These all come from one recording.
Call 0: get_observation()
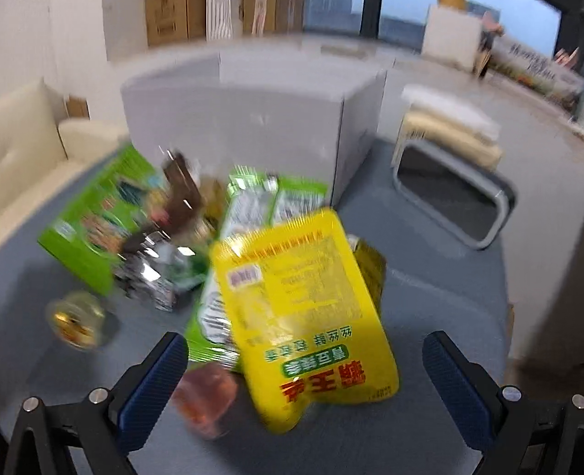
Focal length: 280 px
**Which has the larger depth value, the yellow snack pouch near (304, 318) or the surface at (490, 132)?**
surface at (490, 132)

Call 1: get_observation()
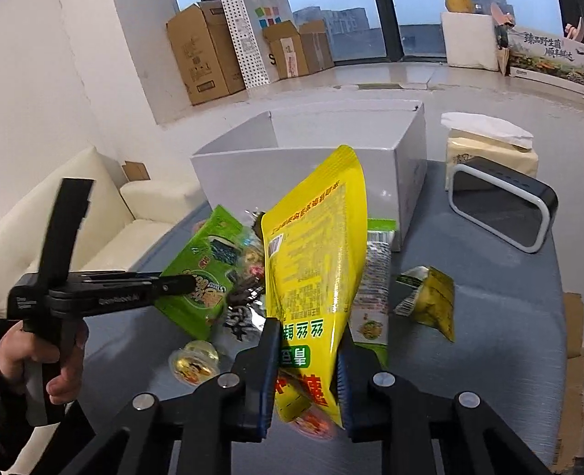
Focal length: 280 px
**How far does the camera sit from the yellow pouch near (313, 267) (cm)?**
11.0

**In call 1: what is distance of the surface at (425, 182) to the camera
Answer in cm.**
39.2

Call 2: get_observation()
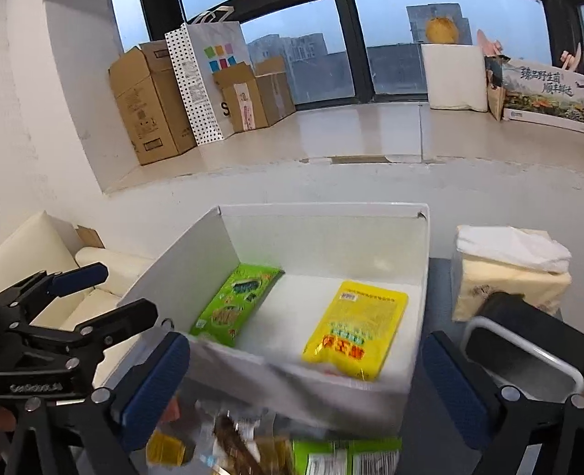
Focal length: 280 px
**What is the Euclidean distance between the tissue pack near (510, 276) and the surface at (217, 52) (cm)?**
92.7

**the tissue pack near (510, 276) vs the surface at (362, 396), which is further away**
tissue pack near (510, 276)

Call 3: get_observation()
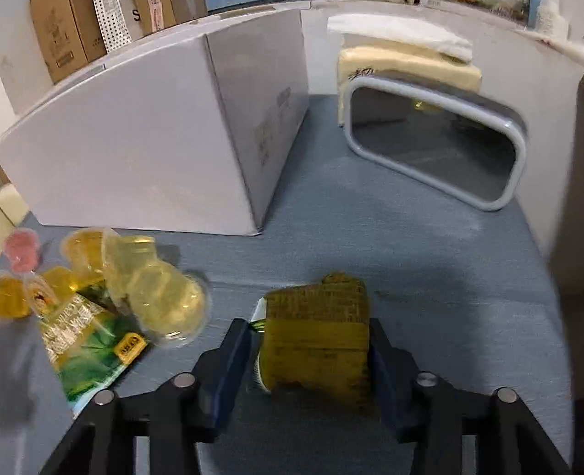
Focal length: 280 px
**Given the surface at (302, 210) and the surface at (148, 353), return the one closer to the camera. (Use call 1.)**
surface at (302, 210)

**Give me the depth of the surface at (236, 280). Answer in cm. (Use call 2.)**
40.5

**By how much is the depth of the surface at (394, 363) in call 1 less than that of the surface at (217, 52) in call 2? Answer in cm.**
53.2

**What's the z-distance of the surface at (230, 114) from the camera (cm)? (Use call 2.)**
79.5

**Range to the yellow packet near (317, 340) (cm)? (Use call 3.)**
9.3

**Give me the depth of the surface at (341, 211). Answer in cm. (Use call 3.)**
17.9

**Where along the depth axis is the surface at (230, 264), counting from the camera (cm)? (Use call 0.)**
17.6

